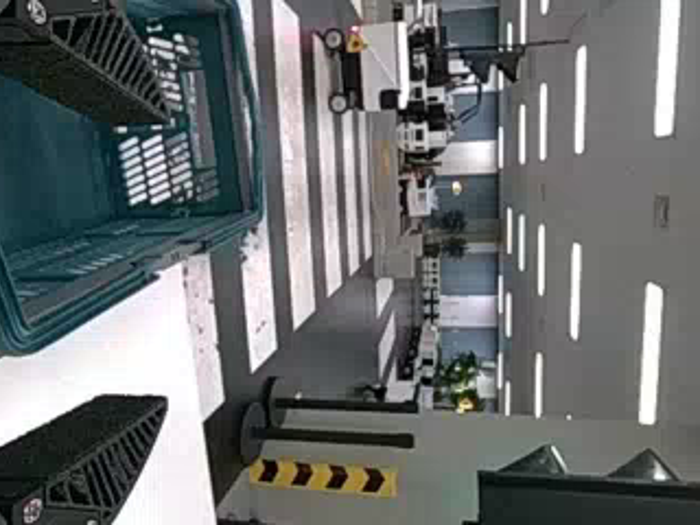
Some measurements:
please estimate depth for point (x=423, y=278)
Approx. 13.65 m
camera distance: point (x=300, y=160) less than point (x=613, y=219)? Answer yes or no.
Yes
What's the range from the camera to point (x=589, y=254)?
Approx. 5.57 m
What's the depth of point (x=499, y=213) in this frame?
Approx. 12.90 m
